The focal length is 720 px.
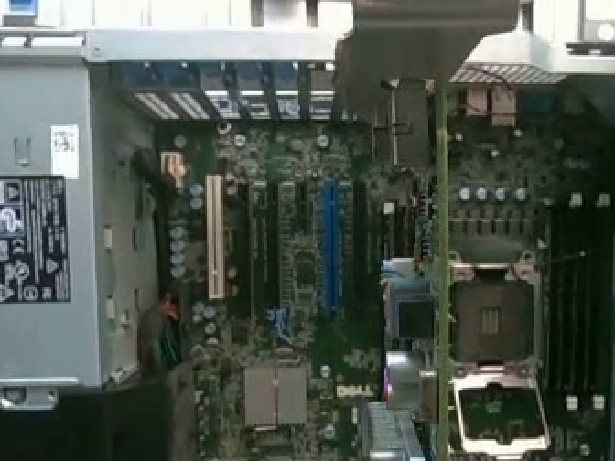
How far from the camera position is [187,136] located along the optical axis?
52.4 cm

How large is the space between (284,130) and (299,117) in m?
0.014

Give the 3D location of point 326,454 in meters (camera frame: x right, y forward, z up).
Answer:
(0.014, 0.518, -0.165)

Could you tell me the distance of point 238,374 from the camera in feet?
1.703

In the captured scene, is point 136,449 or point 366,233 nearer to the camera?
point 136,449

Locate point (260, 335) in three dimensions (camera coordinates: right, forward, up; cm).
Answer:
(-3.3, 52.0, -7.6)

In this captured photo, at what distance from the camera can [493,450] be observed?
1.534 ft

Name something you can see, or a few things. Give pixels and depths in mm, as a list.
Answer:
- motherboard (266,286): 520 mm

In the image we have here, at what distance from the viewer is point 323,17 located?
0.547 metres

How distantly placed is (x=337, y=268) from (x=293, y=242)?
3.6 cm

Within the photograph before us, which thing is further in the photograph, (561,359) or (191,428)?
(561,359)

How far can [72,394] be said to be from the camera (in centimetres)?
37.4

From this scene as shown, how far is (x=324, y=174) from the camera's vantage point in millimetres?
524

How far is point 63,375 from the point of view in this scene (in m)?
0.375

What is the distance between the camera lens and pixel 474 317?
51.7 cm

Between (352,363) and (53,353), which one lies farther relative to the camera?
(352,363)

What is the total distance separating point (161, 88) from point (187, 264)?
0.143m

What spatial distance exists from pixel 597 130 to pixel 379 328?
0.705 feet
